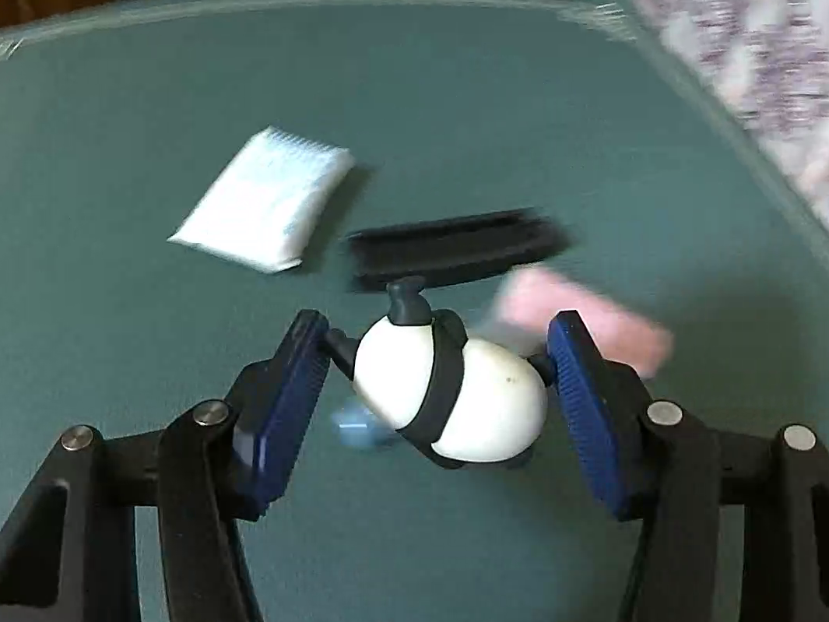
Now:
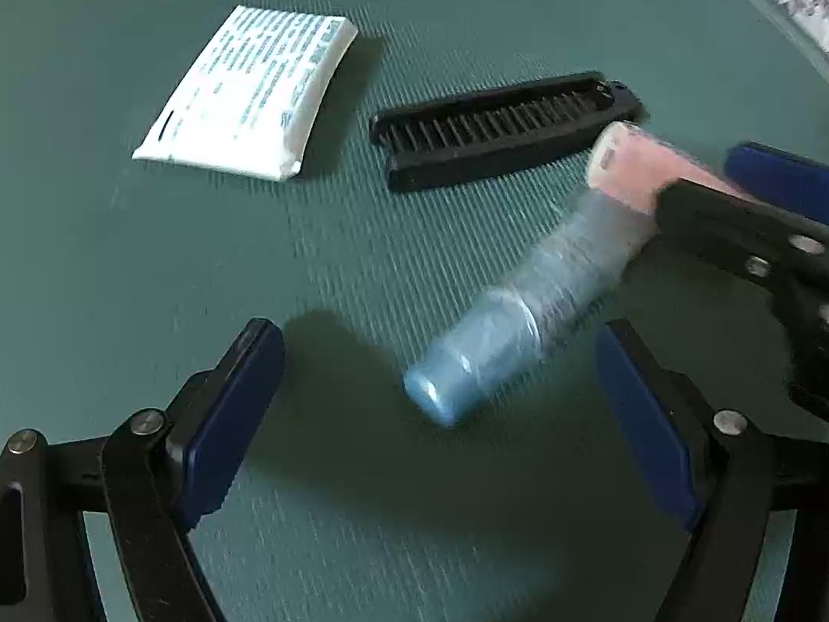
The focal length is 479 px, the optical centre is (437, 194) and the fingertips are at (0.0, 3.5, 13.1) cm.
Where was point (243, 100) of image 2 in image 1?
[259, 209]
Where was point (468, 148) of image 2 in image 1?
[417, 265]
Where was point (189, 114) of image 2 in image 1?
[216, 213]
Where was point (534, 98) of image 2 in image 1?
[473, 229]
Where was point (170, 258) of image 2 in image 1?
[191, 318]
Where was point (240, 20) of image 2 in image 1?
[263, 145]
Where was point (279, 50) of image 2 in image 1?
[291, 174]
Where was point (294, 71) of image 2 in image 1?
[300, 191]
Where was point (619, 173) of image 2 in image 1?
[522, 294]
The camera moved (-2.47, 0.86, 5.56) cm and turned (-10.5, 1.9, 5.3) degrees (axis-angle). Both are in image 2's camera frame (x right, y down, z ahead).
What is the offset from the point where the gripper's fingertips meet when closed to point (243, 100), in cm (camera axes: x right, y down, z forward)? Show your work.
Match in image 1: (259, 209)
Lens distortion: too large to triangulate
Estimated depth ≈ 14.5 cm
Right of the camera ≈ -6.3 cm
Down from the camera ≈ -3.1 cm
Offset = (right, down, depth) − fingertips = (-6.3, -3.1, 14.5) − (0.0, 3.5, 13.1) = (-6.3, -6.6, 1.4) cm
Is that point where the fingertips would close? no
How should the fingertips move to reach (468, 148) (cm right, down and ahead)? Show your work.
Match in image 1: (417, 265)
Lens distortion: small
Without the rotation = (417, 265) rotated by (10.5, -1.9, -5.3) degrees = (404, 179)
Disparity in x = 404 − 468 = -64 px
Pixels from centre = 404 − 437 = -33 px
Depth = (focal length × move right − pixels from centre × move ahead) ÷ disparity = (479 × (-2.47) − (-33) × 5.56) ÷ (-64) = (-1183.13 − (-183.48)) ÷ (-64) = -999.65 ÷ (-64) = 15.6 cm
Right of the camera = (x − centre x) × depth ÷ focal length = (468 − 437) × 15.6 ÷ 479 = 1.0 cm
Down from the camera = (y − centre y) × depth ÷ focal length = (148 − 194) × 15.6 ÷ 479 = -1.5 cm
Offset = (right, down, depth) − fingertips = (1.0, -1.5, 15.6) − (0.0, 3.5, 13.1) = (1.0, -5.0, 2.5) cm
Is that point where the fingertips would close? no
